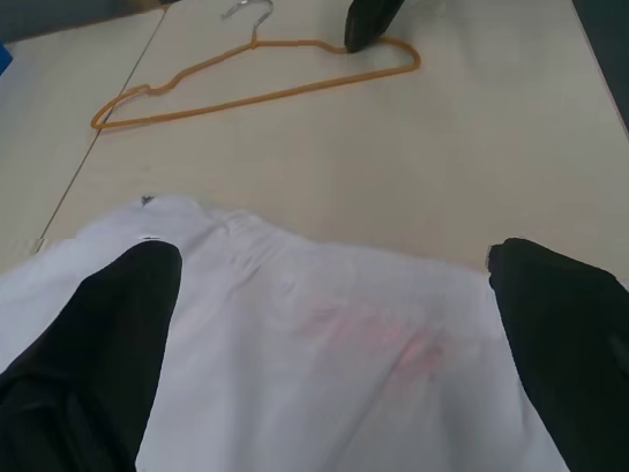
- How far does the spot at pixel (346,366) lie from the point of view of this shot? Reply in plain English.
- Maybe 18.7 centimeters.
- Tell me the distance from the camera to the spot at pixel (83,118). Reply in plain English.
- Looks like 41.3 centimeters.
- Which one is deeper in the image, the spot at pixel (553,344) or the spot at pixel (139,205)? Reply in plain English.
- It's the spot at pixel (139,205).
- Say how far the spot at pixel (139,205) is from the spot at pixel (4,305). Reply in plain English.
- About 9.8 centimeters, straight-line.
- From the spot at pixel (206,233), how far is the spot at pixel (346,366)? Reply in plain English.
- About 10.6 centimeters, straight-line.
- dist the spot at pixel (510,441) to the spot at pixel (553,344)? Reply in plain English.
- Around 10.1 centimeters.
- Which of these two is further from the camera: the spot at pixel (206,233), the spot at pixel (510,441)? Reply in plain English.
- The spot at pixel (206,233) is deeper.
